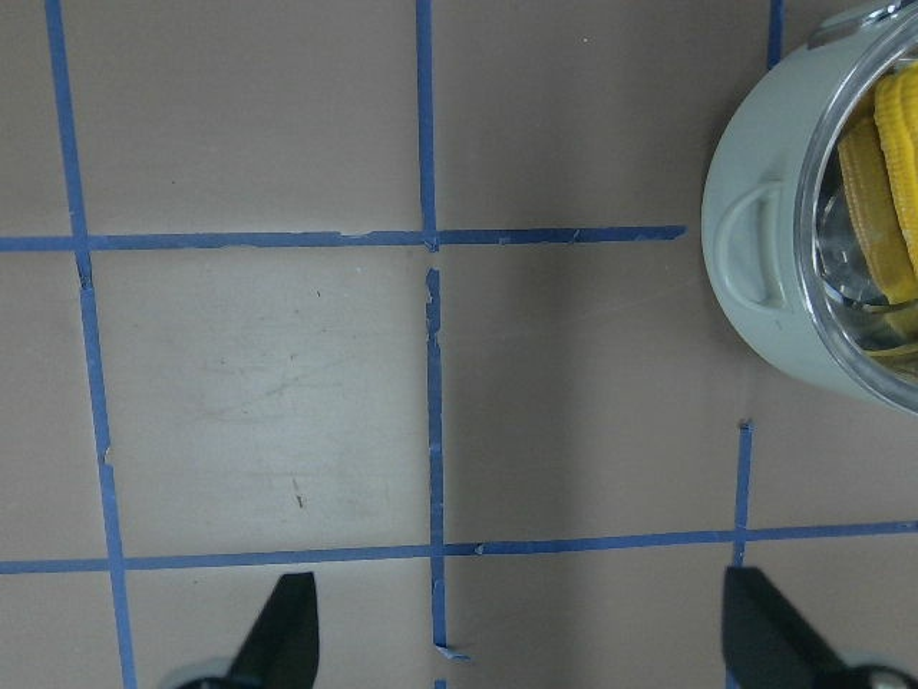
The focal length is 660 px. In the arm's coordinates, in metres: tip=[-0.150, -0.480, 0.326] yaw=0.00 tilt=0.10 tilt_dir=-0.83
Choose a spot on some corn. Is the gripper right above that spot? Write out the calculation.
Corn: at (868, 197)
Spot straight below the gripper: (451, 347)
Offset right in the picture ≈ 0.281 m
Offset up in the picture ≈ 0.103 m
Picture right, in the arm's axes = (cos(yaw), sin(yaw)) = (cos(0.00), sin(0.00)) = (1.000, 0.000)
Picture up, in the arm's axes = (-sin(yaw), cos(yaw)) = (0.000, 1.000)
Move = offset right × picture right + offset up × picture up = 0.281 × (1.000, 0.000) + 0.103 × (0.000, 1.000) = (0.281, 0.103) m
Target = tip + move = (-0.150, -0.480) + (0.281, 0.103) = (0.131, -0.377) m
Length of the move = √(0.281² + 0.103²) = 0.299 m
Lined up (within 0.02 m)? 0.299 ≥ 0.02, so no
